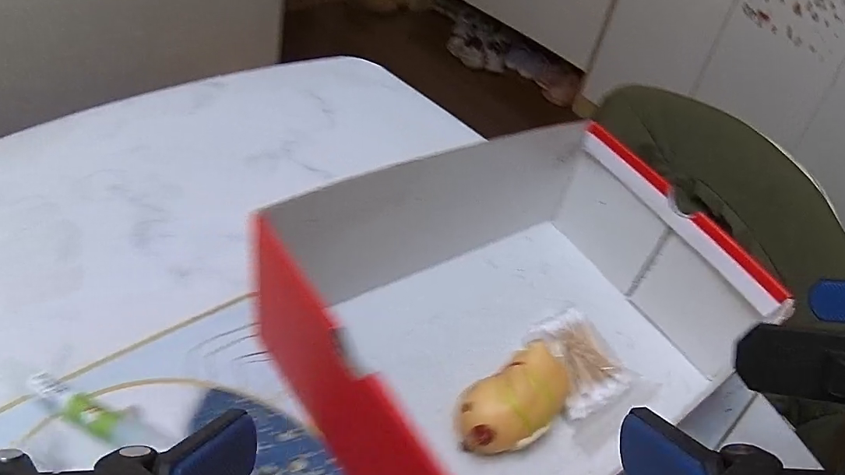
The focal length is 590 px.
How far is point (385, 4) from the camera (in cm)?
250.5
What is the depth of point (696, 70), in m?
1.74
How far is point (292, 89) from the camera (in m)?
0.57
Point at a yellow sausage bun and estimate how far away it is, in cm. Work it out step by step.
Pixel: (508, 408)
Edge pixels: (461, 443), (566, 367)
Span in pixels = √((566 - 461)² + (443 - 367)²) = 130 px
Real span ≈ 7.5 cm
Depth = focal length × real span / span in pixels = 590 × 7.5 / 130 = 34.0 cm
